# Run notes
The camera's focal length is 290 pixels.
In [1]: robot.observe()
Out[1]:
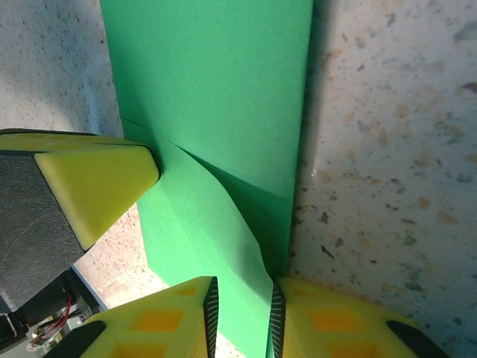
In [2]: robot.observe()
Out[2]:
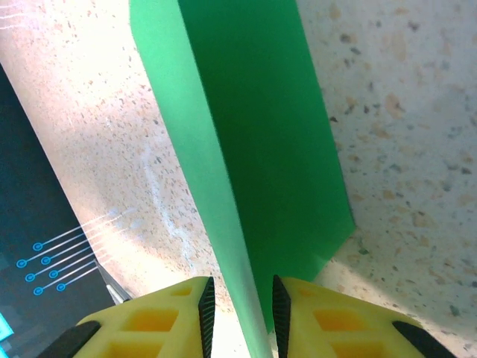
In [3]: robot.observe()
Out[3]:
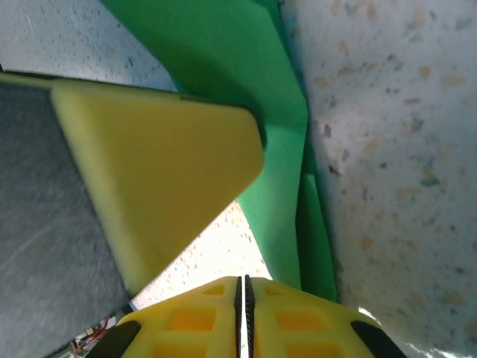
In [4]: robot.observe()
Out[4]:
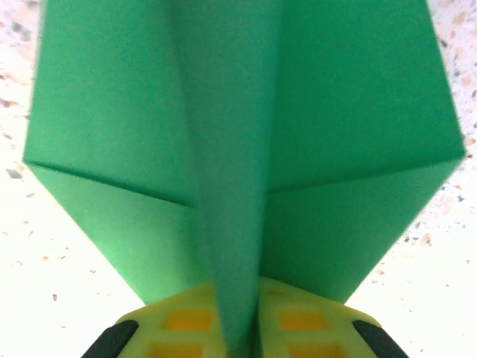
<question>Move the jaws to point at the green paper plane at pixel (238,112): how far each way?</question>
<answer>0.002 m to the left / 0.055 m up.</answer>
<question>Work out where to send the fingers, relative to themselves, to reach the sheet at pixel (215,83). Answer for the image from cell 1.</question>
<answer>0.008 m to the left / 0.061 m up / 0.020 m forward.</answer>
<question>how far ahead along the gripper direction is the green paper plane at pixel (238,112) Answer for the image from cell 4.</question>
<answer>0.005 m.</answer>
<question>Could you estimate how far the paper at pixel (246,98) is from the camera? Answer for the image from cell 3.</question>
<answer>0.082 m.</answer>
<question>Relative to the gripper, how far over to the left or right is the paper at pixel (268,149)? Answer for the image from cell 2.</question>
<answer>0.007 m to the right.</answer>
